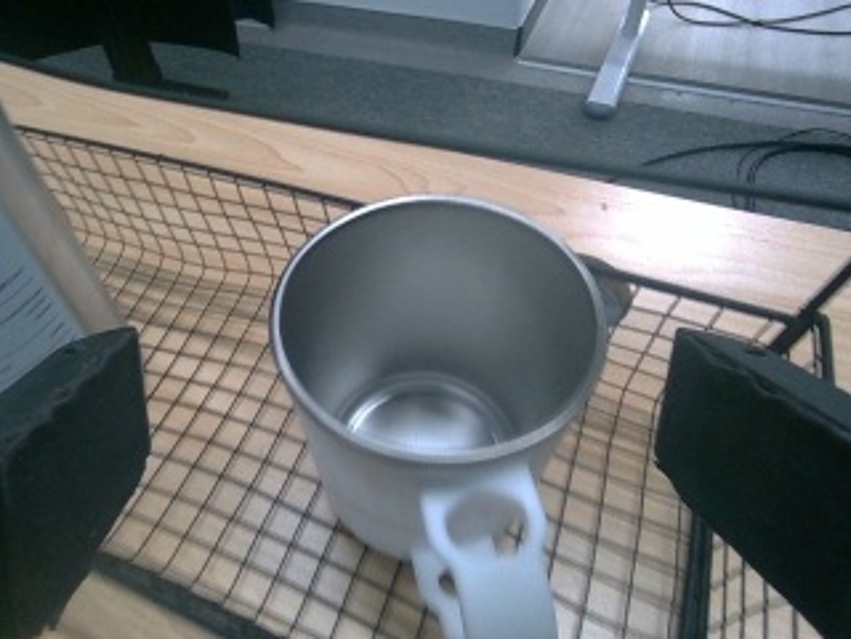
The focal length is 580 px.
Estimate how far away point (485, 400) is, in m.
0.222
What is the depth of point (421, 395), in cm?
23.0
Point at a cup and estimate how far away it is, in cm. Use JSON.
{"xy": [440, 326], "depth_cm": 21.1}
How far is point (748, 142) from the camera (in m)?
1.308
